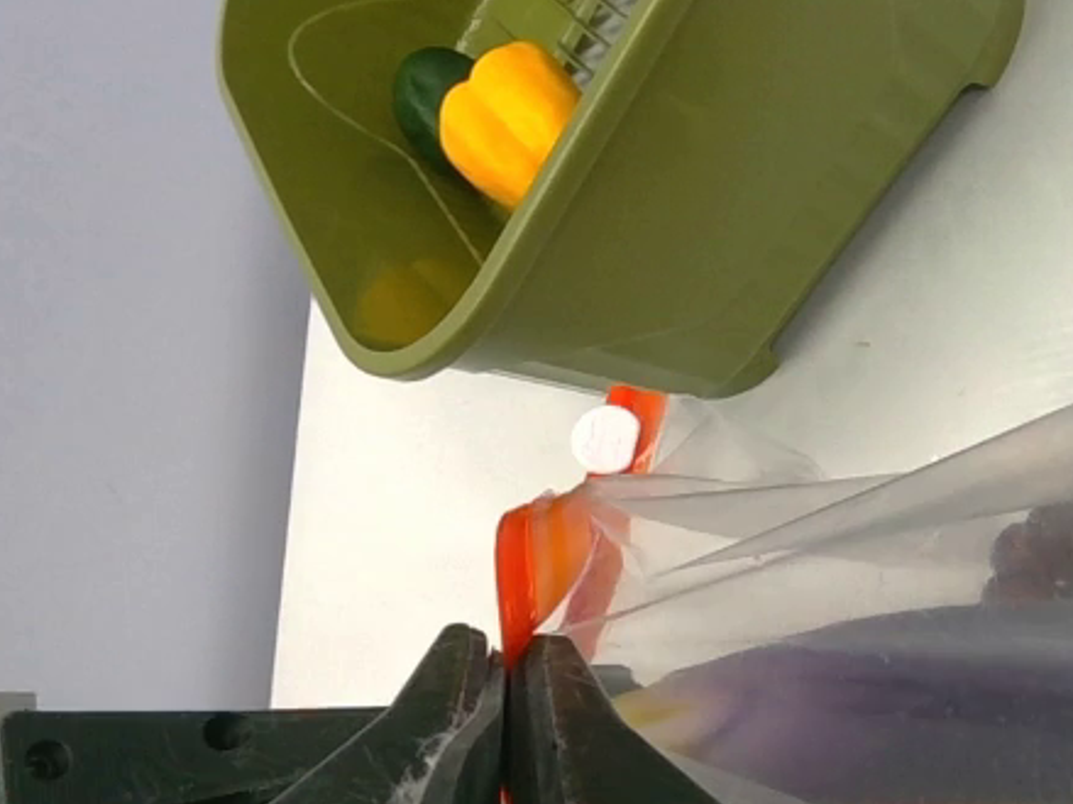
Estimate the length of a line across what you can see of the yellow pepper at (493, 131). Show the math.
Real span ≈ 7.0 cm
Opposite edges: (466, 178), (541, 49)
Span in the image = √((541 - 466)² + (178 - 49)²) = 149 px
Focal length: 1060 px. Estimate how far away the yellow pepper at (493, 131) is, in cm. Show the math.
Distance = focal length · real span / span in the image = 1060 · 7.0 / 149 = 49.8 cm
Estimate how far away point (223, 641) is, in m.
0.843
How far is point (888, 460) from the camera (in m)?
0.408
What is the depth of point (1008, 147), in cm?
38.6
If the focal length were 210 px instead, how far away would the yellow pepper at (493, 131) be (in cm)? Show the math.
Distance = focal length · real span / span in the image = 210 · 7.0 / 149 = 9.9 cm
